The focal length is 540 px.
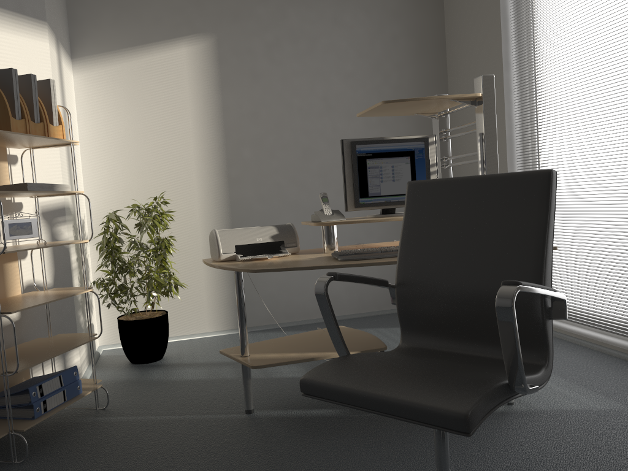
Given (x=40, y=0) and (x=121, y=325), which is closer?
(x=40, y=0)

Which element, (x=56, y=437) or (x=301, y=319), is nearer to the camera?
(x=56, y=437)

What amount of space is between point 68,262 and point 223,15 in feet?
7.28

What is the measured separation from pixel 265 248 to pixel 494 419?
1.34m

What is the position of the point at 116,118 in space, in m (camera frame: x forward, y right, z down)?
(4.03, -1.46, -0.86)

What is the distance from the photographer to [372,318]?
4.48 metres

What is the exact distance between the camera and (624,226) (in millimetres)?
3215

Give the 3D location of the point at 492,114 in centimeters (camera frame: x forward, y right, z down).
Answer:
(271, 89, -60)

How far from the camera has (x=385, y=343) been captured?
12.2ft

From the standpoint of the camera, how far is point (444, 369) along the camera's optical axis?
1.42 meters

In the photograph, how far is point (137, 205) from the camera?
3819mm

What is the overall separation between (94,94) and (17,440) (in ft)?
8.14

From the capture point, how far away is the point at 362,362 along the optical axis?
1.51 m

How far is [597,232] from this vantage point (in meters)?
3.43

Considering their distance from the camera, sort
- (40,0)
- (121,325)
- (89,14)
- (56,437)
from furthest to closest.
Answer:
1. (89,14)
2. (121,325)
3. (40,0)
4. (56,437)

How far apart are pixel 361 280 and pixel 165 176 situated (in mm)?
2831

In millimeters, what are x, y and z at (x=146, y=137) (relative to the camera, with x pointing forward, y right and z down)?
(4085, -1255, -735)

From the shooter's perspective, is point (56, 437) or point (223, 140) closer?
point (56, 437)

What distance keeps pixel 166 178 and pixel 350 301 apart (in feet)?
5.86

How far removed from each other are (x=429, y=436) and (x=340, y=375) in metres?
1.03

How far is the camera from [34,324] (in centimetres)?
293

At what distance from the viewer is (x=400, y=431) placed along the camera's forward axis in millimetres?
2311

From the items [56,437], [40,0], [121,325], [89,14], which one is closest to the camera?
[56,437]
